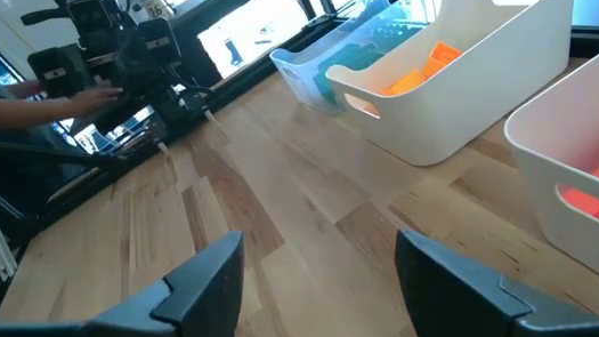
Question: What distance separates the point at [272, 184] from the camera in meters?
Answer: Approximately 0.434 meters.

Question: Kindly provide the distance between the point at [111, 47] and the point at [593, 274]. Report lengths in meters.
Answer: Approximately 0.570 meters.

Question: what depth is the point at [434, 176] at
Report lengths in meters.
Answer: Approximately 0.323 meters.

Question: camera to the point at [593, 274] distance pls
Report lengths in meters.
Answer: Approximately 0.208 meters.

Question: Identify the one closer to the camera: the point at [564, 221] or the point at [111, 47].
Answer: The point at [564, 221].

Question: The point at [215, 199] and the point at [405, 282]: which one is nearer to the camera?
Answer: The point at [405, 282].

Question: Could you tell me how far apart the point at [215, 199] and the point at [272, 184] really are in meters?
Answer: Approximately 0.087 meters.

